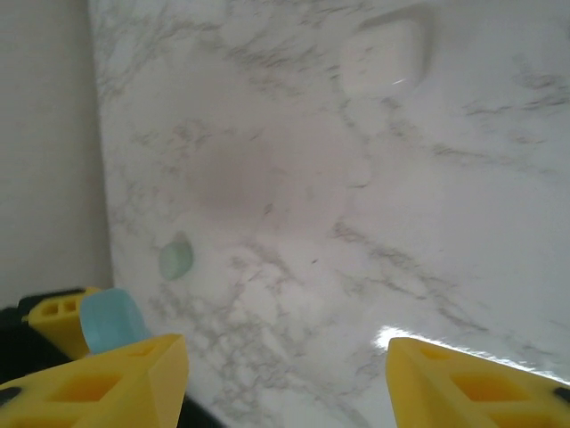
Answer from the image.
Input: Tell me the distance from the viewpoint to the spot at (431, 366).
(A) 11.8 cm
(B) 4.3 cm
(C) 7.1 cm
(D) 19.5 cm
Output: C
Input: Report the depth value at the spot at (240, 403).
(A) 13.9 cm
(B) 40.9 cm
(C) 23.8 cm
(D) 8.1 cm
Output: B
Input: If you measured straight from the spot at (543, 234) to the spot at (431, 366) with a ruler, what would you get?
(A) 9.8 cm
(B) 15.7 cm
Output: B
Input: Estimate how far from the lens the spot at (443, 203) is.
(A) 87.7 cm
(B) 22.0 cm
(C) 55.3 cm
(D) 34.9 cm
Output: B
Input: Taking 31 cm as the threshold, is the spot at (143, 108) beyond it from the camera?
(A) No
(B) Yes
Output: B
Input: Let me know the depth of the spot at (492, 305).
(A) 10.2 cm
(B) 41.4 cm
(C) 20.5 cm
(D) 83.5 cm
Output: C
